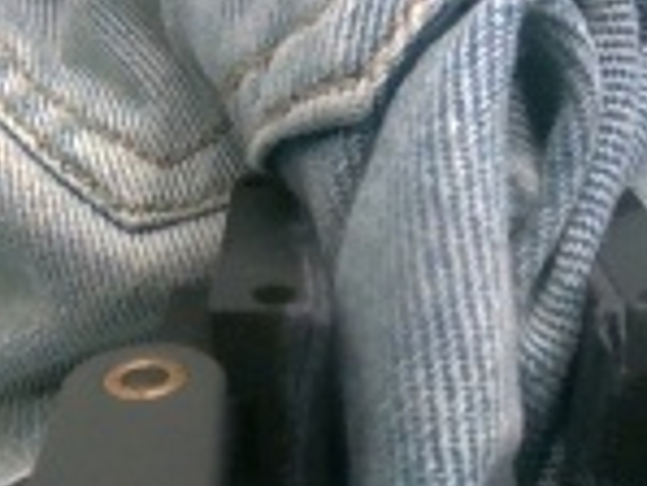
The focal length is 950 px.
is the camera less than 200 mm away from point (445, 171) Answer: Yes
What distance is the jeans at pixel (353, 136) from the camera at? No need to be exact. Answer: About 90 mm
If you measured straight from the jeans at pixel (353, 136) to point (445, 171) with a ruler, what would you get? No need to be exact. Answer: About 12 mm
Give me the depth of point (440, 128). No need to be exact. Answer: About 83 mm
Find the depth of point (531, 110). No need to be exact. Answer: About 93 mm
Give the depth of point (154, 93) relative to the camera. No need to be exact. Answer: About 111 mm
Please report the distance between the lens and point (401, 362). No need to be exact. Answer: About 80 mm
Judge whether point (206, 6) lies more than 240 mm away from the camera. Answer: No
